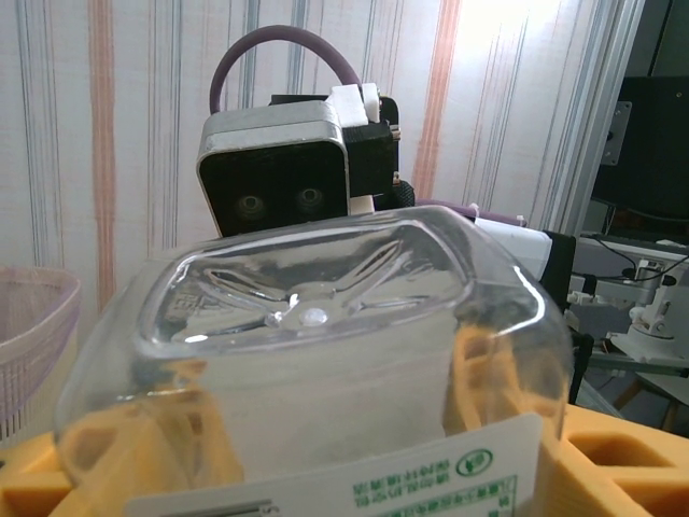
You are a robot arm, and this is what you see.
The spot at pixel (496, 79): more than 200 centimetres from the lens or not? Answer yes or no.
No.
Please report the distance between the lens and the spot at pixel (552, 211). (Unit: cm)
Depth: 71.6 centimetres.
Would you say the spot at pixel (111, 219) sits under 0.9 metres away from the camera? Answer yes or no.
Yes.
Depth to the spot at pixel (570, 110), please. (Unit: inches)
Around 26.8 inches.
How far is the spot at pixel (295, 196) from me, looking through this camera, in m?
About 0.135 metres.
